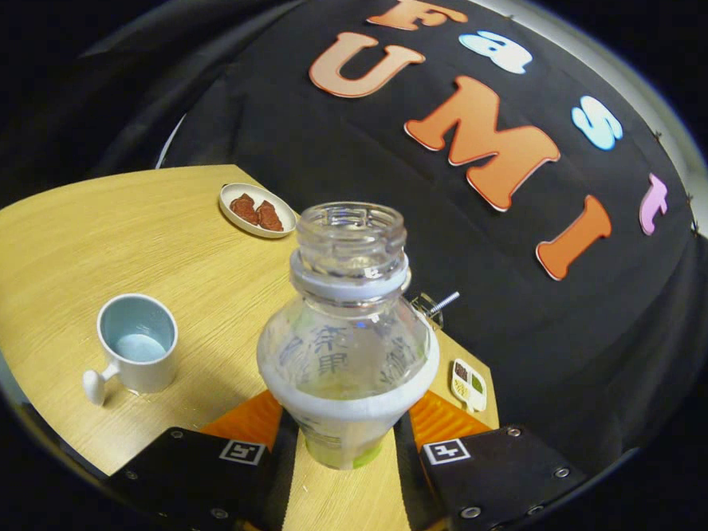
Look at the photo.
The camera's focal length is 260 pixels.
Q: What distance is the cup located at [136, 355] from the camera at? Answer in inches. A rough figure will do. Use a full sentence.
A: From where the picture was taken, the cup located at [136, 355] is about 7 in away.
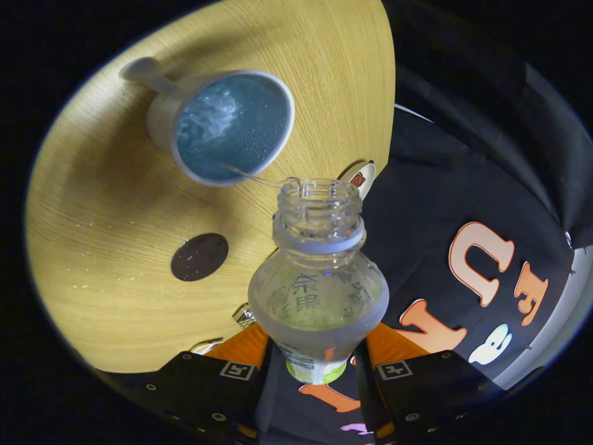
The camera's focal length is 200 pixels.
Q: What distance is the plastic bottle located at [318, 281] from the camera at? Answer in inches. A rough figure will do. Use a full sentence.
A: From where the picture was taken, the plastic bottle located at [318, 281] is about 3 in away.
